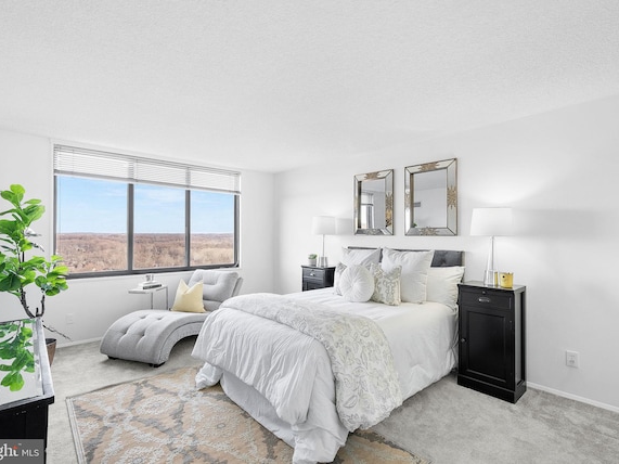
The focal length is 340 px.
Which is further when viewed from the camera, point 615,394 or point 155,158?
point 155,158

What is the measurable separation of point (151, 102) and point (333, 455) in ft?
9.83

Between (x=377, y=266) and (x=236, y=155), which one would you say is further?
(x=236, y=155)

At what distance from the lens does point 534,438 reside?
2.29 metres

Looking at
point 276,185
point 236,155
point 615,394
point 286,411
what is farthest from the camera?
point 276,185

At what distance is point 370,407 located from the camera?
6.91 feet

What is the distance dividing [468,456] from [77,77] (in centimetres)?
368

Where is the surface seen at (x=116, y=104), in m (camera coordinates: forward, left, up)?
(3.01, 1.67, 1.11)

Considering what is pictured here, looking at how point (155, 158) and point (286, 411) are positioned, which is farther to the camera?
point (155, 158)

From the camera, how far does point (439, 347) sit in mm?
3047

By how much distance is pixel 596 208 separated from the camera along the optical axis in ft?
9.13

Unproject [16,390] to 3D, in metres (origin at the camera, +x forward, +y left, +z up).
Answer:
(1.26, 1.06, -0.57)

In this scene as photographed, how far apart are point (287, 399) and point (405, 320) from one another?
1232mm

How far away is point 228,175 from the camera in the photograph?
5682mm

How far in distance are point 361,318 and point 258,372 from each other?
2.70 feet

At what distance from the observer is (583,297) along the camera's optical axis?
2.85m

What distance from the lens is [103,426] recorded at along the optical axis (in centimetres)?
242

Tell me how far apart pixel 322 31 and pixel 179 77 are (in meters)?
1.16

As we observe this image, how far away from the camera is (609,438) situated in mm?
2295

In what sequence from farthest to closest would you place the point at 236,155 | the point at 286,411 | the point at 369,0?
the point at 236,155 → the point at 286,411 → the point at 369,0

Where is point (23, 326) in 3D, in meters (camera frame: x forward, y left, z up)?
(2.31, 1.90, -0.63)

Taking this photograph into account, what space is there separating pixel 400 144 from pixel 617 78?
2.06 meters

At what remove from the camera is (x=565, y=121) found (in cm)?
296
